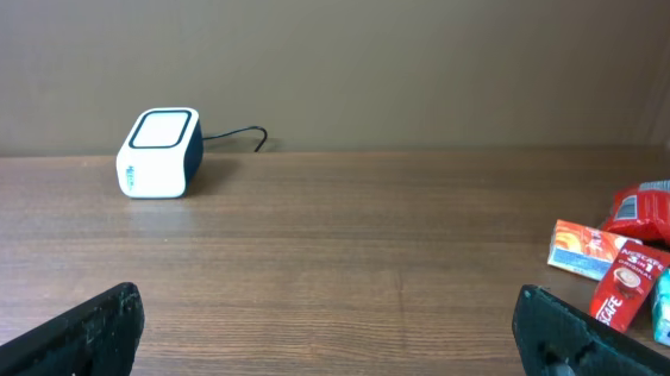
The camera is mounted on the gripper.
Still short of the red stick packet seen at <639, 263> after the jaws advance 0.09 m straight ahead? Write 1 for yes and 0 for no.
1
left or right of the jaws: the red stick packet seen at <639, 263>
right
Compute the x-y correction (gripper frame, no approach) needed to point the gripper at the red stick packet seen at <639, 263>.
right 0.266 m; down 0.145 m
